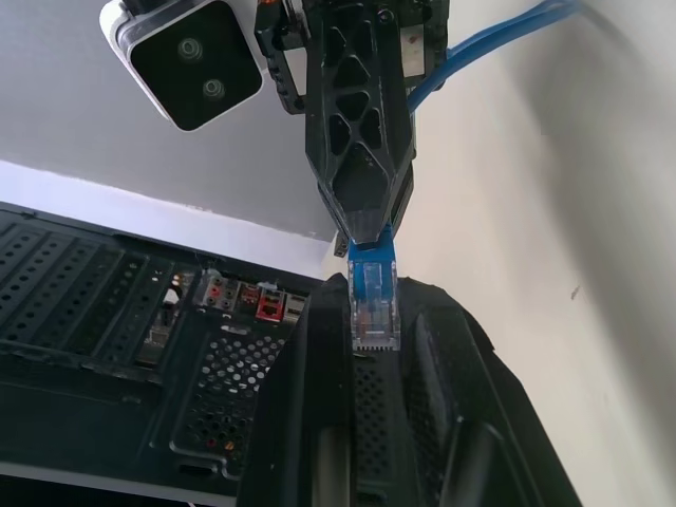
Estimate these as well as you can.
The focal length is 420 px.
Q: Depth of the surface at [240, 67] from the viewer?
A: ~15.0 cm
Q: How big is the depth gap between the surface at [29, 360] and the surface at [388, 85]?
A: ~15.5 cm
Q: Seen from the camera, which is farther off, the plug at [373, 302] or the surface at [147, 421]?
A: the surface at [147, 421]
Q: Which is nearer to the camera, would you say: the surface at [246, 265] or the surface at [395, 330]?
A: the surface at [395, 330]
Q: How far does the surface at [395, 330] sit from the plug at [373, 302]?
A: ~0.7 cm
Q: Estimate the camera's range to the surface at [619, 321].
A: ~15.1 cm
